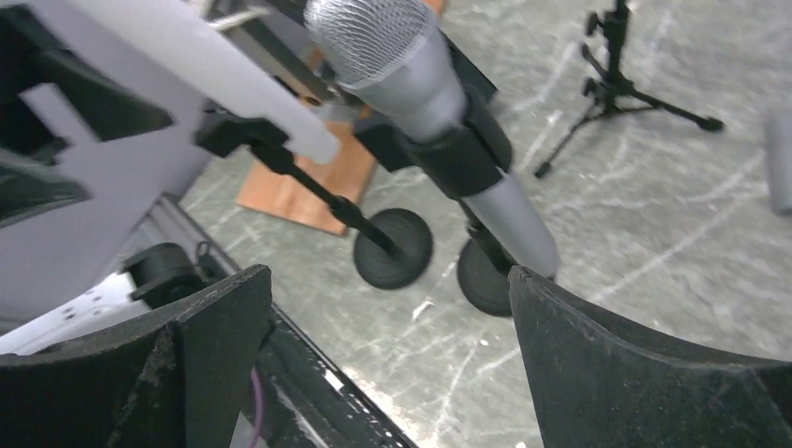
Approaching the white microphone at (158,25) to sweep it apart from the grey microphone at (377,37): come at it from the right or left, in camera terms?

right

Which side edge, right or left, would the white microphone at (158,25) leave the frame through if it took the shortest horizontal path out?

left

